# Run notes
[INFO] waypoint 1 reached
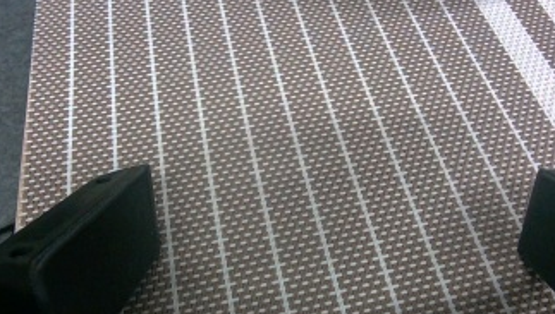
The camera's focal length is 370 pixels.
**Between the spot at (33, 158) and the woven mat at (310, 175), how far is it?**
~3.1 inches

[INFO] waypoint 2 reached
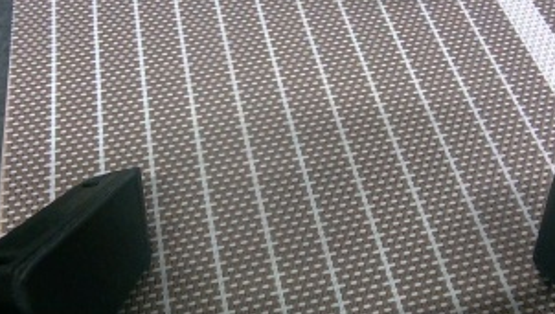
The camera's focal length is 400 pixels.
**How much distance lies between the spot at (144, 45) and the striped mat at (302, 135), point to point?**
~2.3 inches

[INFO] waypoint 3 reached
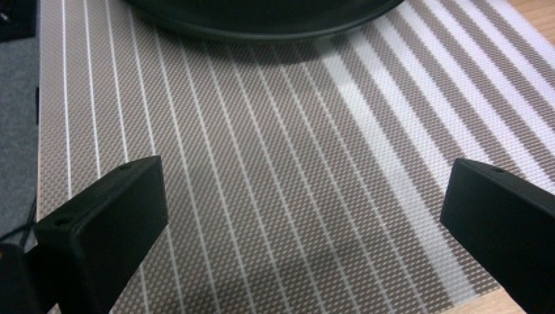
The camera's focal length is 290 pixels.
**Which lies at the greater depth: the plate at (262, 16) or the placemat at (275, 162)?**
the plate

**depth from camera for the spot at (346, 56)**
~6.7 inches

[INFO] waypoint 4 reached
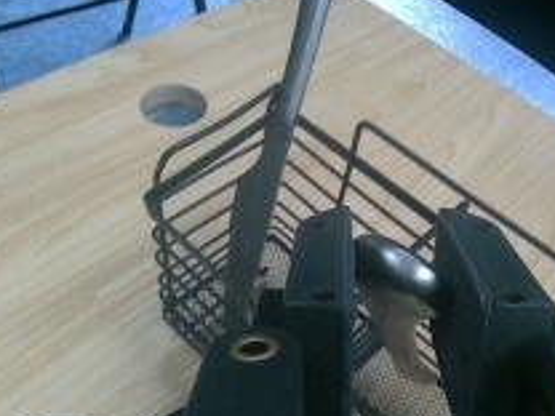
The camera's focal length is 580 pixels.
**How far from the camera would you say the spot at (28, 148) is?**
~16.4 inches

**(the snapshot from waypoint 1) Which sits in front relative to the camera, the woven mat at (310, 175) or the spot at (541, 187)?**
the spot at (541, 187)

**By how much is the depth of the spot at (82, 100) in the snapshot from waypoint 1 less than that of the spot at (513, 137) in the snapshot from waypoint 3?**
1.2 inches

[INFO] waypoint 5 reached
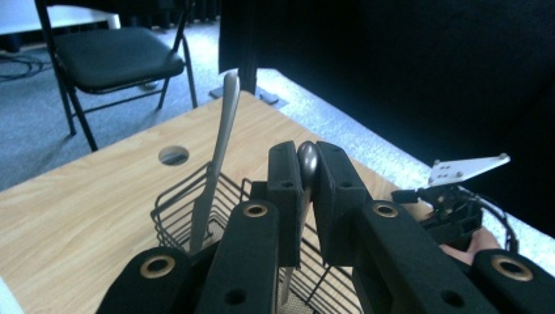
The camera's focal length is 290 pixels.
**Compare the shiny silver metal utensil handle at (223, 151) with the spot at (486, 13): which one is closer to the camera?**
the shiny silver metal utensil handle at (223, 151)

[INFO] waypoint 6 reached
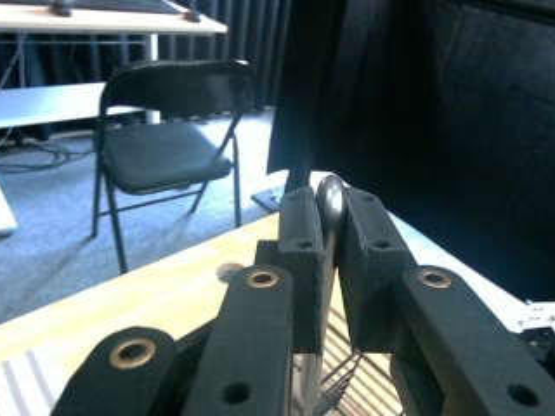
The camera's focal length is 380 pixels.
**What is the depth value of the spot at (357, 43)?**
~57.1 inches

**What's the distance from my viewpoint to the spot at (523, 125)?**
~44.3 inches

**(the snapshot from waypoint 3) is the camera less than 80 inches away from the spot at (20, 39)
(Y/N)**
Y

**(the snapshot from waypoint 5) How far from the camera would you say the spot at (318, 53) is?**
~56.6 inches

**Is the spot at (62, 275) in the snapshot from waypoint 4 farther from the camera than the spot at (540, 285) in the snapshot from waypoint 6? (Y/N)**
N

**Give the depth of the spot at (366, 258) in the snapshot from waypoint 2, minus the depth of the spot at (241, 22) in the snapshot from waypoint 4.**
-17.5 inches

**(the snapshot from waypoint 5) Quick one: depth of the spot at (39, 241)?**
~13.5 inches

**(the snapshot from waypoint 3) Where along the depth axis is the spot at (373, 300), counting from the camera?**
~4.4 inches

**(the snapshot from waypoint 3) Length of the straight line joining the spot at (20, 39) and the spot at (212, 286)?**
~50.3 inches

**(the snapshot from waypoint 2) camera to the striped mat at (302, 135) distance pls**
~4.3 inches

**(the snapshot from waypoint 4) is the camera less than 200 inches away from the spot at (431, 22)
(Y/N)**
Y

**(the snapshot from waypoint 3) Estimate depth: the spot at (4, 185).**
~29.2 inches

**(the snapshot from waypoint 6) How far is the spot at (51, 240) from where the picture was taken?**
~56.3 inches

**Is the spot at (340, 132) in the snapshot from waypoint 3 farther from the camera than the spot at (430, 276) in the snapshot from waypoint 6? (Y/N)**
Y

